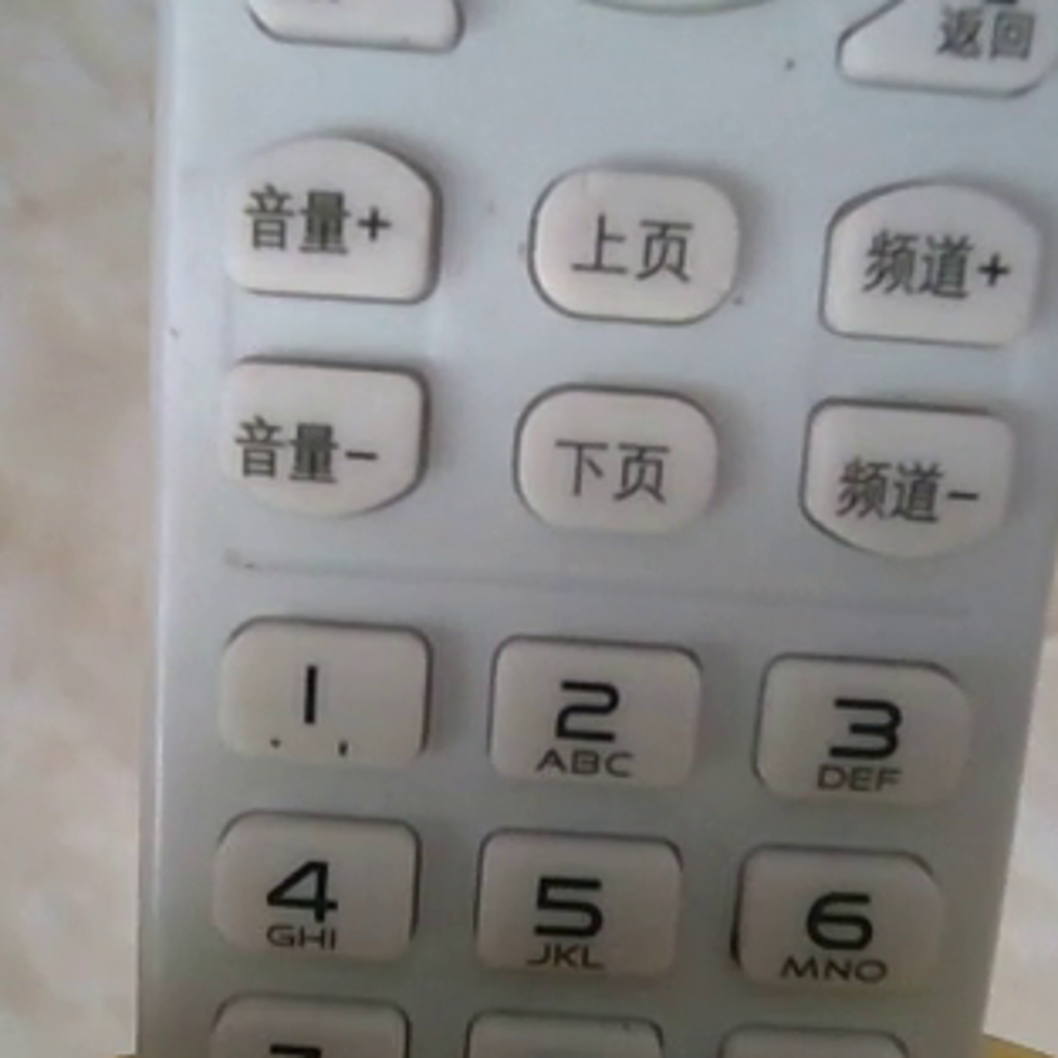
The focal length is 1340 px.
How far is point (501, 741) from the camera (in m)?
0.070
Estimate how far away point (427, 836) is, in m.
0.072
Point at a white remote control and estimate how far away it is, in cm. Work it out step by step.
Location: (640, 143)
Endpoints: (161, 595), (1043, 606)
Size in pixels = sqrt((1043 - 161)^2 + (606 - 595)^2) = 882 px
Real size: about 4.6 cm
Depth = focal length * real size / size in pixels = 1340 * 4.6 / 882 = 7.0 cm
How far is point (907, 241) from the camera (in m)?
0.065
